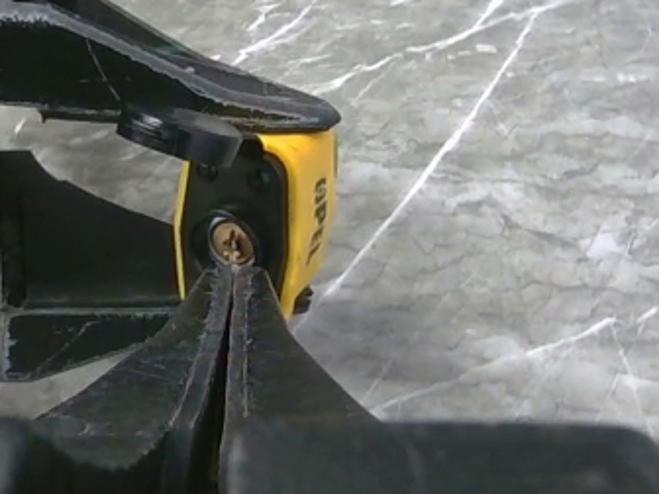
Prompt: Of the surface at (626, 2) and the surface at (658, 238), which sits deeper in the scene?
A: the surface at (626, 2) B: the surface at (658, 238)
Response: A

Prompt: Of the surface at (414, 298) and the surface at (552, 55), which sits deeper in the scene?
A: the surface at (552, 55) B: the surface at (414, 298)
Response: A

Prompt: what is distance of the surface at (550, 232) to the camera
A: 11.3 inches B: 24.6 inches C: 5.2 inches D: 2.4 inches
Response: A

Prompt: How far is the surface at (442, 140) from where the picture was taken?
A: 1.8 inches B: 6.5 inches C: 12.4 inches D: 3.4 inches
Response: C

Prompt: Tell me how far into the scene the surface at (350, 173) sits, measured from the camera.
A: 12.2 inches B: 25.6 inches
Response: A

